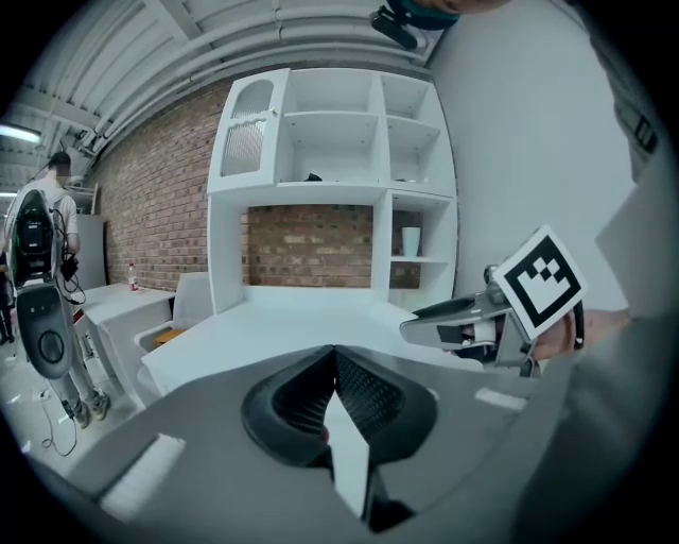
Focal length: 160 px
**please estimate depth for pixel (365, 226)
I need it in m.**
roughly 0.861 m

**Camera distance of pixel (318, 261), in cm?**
roughly 88.3 cm

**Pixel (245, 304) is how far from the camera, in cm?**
roughly 75.7 cm

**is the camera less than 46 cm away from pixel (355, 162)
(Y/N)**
N

